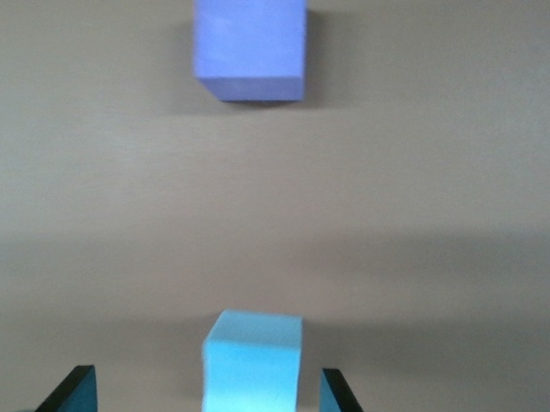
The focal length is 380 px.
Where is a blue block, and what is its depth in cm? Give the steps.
Position in the image: (248, 39)
Opposite edges: (195, 50), (305, 50)
Span in pixels = 305 - 195 = 110 px
Actual span ≈ 6.1 cm
Depth = focal length * actual span / span in pixels = 380 * 6.1 / 110 = 21.1 cm
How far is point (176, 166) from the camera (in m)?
0.283
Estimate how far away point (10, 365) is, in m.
0.329
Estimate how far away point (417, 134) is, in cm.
25.4
